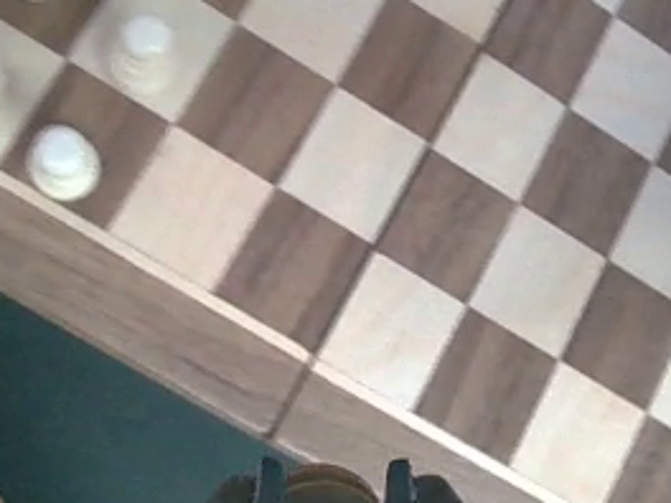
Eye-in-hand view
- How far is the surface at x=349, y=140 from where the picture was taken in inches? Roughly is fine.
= 10
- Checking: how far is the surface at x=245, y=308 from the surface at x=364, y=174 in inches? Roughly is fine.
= 2
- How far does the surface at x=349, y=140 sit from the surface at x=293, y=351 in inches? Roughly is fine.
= 2
